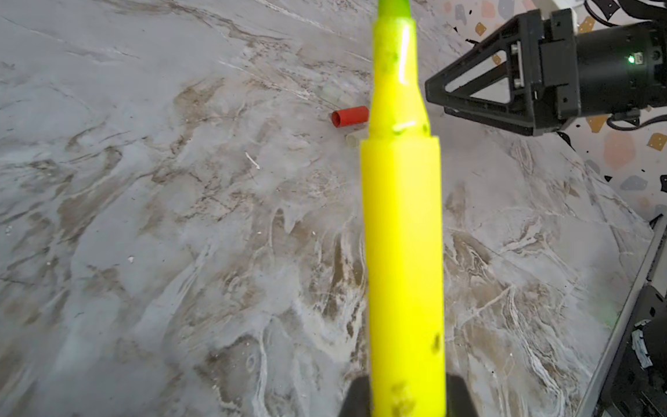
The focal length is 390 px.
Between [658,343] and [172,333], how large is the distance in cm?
40.4

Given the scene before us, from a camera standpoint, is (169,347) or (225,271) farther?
(225,271)

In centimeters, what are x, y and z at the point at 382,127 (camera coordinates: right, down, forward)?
(0.8, -1.3, 6.5)

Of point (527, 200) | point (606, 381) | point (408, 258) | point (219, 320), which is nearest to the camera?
point (408, 258)

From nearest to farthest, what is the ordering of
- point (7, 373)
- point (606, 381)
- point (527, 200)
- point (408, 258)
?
point (408, 258) → point (7, 373) → point (606, 381) → point (527, 200)

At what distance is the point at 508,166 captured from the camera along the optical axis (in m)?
0.468

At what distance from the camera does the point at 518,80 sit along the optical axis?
236 millimetres

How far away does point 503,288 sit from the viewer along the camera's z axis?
1.140 ft

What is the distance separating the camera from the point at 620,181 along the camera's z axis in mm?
582

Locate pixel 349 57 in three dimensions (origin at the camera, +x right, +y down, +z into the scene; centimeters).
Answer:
(2.3, -17.5, 48.1)

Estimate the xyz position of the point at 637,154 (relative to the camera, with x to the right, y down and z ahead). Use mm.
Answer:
(496, -80, 551)

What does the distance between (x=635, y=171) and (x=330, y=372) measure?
600mm

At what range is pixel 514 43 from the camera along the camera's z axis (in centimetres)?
23.2

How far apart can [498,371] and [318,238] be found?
6.74 inches

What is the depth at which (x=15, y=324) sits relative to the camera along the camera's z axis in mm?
233

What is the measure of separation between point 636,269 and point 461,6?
1.771ft

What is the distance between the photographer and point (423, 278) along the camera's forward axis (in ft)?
0.210

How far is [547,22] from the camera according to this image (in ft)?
0.729

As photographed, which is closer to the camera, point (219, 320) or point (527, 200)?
point (219, 320)

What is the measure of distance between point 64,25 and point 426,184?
1.284ft

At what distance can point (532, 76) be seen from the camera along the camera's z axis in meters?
0.224

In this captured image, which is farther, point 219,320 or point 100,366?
point 219,320
